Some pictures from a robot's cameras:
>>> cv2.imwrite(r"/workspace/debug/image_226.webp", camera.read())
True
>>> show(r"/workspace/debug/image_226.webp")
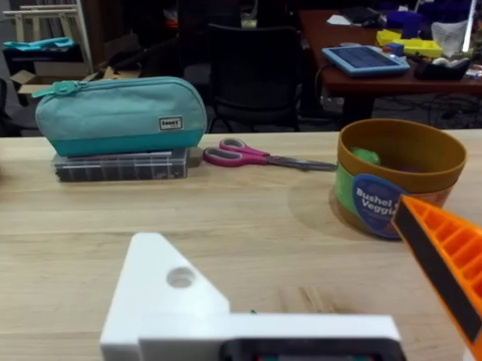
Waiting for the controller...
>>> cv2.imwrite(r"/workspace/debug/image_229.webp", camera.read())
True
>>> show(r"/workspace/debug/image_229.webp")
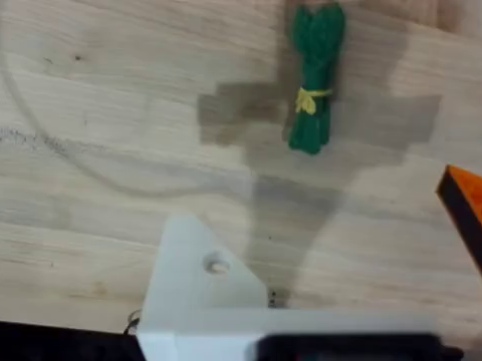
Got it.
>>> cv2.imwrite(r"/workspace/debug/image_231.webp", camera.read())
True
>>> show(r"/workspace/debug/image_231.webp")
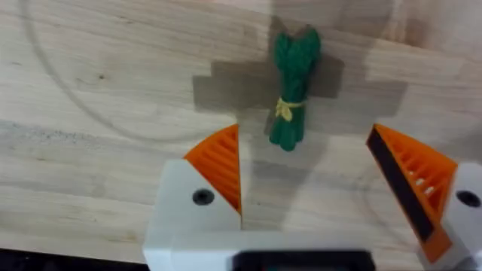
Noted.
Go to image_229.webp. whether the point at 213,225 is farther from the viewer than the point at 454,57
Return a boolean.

true

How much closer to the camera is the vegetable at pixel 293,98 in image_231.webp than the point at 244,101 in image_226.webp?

67.5in

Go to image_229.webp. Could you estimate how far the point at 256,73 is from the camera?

10.3in

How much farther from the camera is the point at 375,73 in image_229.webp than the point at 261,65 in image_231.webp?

1.5in

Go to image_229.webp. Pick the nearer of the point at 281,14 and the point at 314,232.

the point at 281,14

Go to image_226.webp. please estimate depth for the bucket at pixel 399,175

14.8in

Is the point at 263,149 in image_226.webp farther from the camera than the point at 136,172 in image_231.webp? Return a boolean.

true

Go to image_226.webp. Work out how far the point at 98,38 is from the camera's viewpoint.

117.8in

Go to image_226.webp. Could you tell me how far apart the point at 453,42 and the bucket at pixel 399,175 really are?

54.5in

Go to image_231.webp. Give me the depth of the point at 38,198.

11.4in

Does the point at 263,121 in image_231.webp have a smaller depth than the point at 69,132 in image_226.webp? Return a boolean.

true

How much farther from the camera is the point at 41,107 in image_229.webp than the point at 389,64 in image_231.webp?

2.0in

